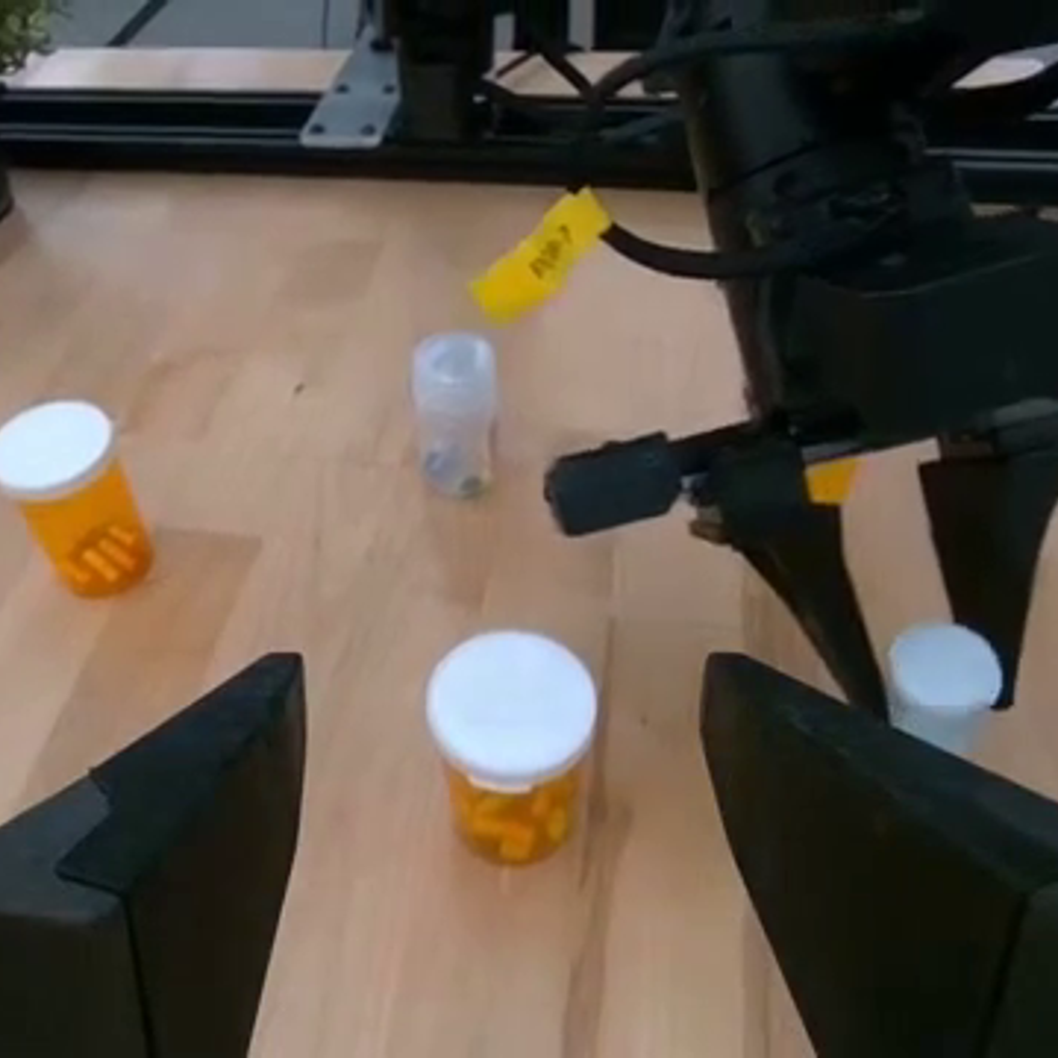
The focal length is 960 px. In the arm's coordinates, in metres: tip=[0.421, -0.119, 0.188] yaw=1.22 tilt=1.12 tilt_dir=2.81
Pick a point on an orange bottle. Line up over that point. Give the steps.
Orange bottle: pixel (512, 747)
Where the gripper would land: below the picture
Offset right in the picture ≈ 0.011 m
Offset up in the picture ≈ 0.069 m
Picture right, in the arm's axes = (cos(yaw), sin(yaw)) = (cos(1.22), sin(1.22)) = (0.344, 0.939)
Picture up, in the arm's axes = (-sin(yaw), cos(yaw)) = (-0.939, 0.344)
Move = offset right × picture right + offset up × picture up = 0.011 × (0.344, 0.939) + 0.069 × (-0.939, 0.344) = (-0.061, 0.034) m
Goal = tip + move = (0.421, -0.119) + (-0.061, 0.034) = (0.360, -0.085) m
Length of the move = √((-0.061)² + 0.034²) = 0.070 m
Lined up before the move (within 0.02 m)? 0.070 ≥ 0.02, so no
